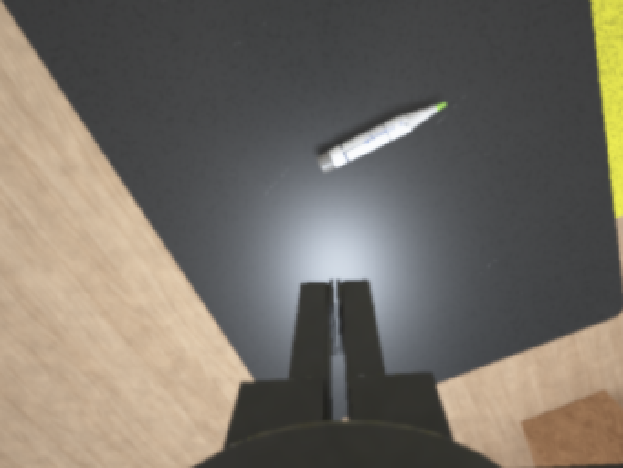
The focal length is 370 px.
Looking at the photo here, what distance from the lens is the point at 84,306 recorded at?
1.31 m

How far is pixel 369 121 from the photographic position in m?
0.31

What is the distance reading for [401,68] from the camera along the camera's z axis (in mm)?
291

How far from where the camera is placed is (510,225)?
35.5cm

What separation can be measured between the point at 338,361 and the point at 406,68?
0.32 meters

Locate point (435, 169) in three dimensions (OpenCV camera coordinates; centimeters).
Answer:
(11.8, -6.2, 32.9)

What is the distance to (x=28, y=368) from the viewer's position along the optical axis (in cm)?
142.0

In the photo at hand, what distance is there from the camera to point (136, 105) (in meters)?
0.30

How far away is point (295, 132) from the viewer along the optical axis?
314 mm

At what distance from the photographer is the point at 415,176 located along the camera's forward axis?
332mm

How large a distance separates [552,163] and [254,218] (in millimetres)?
289

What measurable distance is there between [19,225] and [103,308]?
355mm

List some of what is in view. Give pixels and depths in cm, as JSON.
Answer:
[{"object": "marker", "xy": [373, 138], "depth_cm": 30.2}]

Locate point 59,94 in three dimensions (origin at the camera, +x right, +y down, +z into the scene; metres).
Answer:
(-0.672, -0.386, 1.020)
